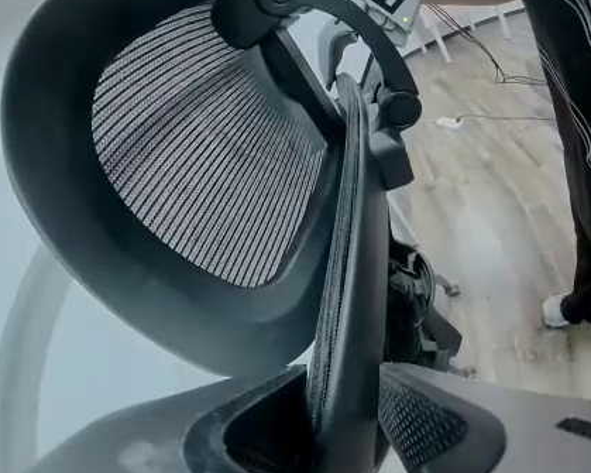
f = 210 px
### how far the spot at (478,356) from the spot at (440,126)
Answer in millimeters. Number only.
1725

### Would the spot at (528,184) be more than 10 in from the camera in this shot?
Yes

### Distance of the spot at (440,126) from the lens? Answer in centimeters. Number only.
143.3

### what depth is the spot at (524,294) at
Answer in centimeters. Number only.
57.4

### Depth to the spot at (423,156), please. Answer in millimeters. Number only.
1424

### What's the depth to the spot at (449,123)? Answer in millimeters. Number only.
1373

